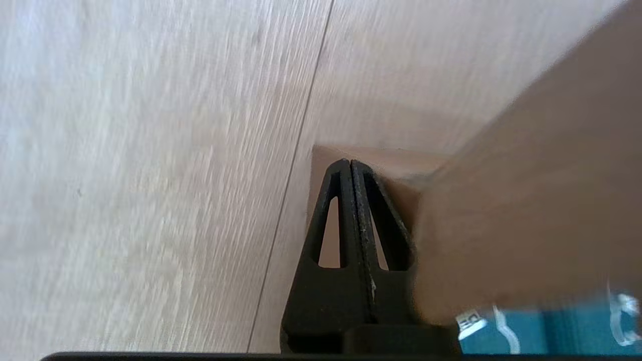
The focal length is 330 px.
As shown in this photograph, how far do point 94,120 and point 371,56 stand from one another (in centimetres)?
17.6

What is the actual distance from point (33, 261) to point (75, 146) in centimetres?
7.1

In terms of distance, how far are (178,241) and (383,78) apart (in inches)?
7.00

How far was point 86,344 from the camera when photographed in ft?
0.660

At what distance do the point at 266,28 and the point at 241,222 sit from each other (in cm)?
12.4

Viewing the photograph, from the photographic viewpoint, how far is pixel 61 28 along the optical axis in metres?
0.166

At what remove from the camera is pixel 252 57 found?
0.655 feet

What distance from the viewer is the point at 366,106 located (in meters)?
0.232

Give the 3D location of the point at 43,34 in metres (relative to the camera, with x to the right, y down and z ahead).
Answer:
(-0.141, -0.077, 0.164)

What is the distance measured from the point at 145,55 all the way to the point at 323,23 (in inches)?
4.29

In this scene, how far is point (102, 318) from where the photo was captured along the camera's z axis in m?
0.201

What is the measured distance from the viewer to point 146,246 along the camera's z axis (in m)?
0.201

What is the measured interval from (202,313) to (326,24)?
0.211 meters

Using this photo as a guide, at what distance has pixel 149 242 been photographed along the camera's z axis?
201 mm

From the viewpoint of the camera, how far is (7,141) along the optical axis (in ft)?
0.551

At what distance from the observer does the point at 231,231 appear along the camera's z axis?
0.713ft

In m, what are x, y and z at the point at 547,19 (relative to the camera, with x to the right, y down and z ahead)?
(0.193, -0.141, 0.274)

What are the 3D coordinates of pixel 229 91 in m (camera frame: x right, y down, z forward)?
(-0.056, -0.058, 0.199)
